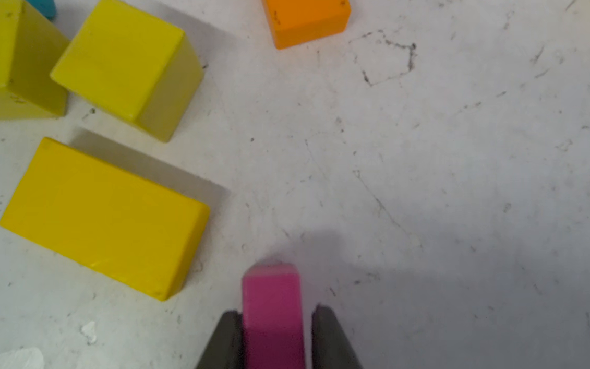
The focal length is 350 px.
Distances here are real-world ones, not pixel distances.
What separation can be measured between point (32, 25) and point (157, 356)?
106 mm

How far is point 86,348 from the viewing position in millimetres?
116

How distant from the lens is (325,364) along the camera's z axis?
80mm

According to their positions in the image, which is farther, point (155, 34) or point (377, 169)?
point (377, 169)

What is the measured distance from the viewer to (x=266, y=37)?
130 mm

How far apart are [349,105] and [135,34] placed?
0.076 m

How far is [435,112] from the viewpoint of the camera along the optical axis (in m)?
0.130

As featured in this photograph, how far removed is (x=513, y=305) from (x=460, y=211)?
1.19 inches

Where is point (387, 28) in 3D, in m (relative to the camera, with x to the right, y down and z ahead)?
(0.036, -0.058, 0.133)

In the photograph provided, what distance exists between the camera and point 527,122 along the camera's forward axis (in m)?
0.131

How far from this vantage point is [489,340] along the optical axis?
12.2cm

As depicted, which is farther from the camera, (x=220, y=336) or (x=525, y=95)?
(x=525, y=95)

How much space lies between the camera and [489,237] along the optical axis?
12.6 cm

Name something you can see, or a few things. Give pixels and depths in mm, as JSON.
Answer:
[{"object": "counter", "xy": [484, 175], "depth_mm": 128}, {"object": "yellow blocks", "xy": [104, 217], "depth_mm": 106}, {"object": "magenta block", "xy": [273, 287], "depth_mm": 92}]

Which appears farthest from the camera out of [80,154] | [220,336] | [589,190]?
[589,190]

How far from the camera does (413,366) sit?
12.0cm

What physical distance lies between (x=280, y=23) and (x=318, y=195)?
0.190 ft

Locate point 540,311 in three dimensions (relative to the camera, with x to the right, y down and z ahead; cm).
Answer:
(7.7, 3.6, 12.4)
